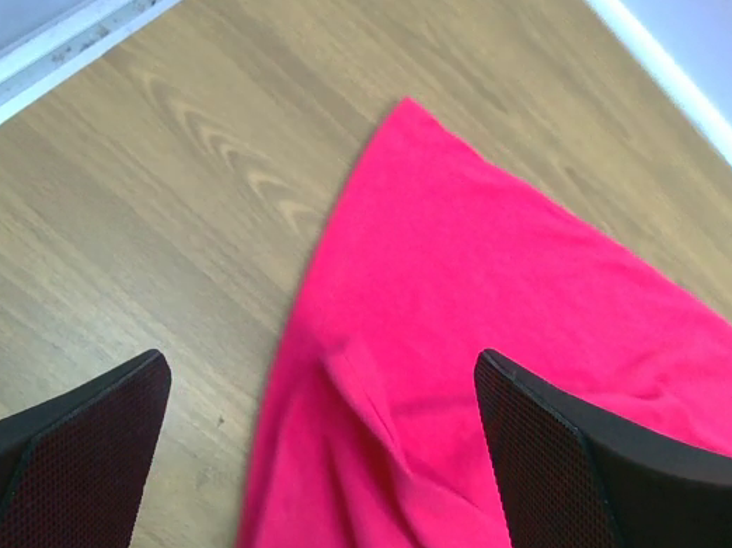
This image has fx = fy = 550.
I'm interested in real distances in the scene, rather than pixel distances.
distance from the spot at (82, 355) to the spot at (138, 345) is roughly 2.3 cm
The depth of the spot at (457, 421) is 29.5 cm.
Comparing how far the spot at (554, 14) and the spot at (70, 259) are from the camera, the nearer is the spot at (70, 259).
